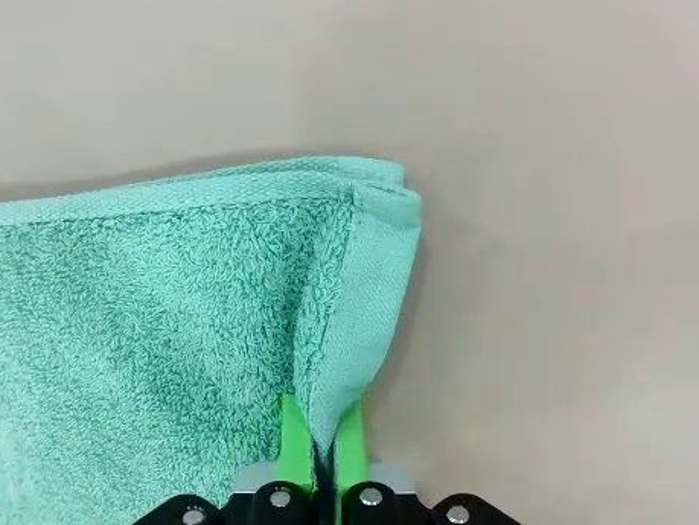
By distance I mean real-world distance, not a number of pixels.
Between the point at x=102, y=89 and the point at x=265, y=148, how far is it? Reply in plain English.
About 5.5 centimeters.

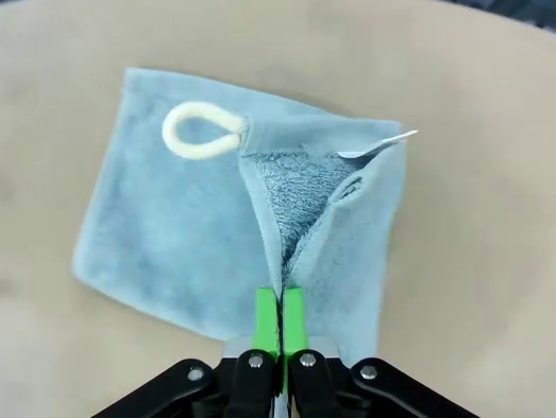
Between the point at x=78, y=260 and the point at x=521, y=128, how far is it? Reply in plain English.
About 37.1 centimeters.

